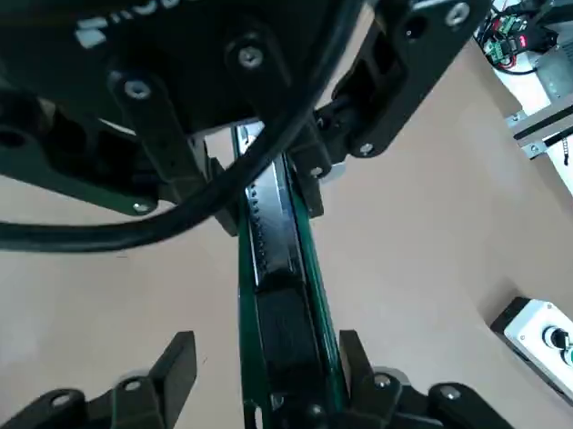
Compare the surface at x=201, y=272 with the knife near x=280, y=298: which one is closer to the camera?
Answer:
knife near x=280, y=298
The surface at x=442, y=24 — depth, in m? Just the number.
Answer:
0.081
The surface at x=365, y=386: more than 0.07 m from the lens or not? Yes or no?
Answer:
yes
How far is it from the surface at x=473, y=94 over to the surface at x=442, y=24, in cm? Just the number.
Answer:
60.0
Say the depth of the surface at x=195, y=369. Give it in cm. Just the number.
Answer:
14.8
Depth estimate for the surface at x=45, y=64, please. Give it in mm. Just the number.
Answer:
75
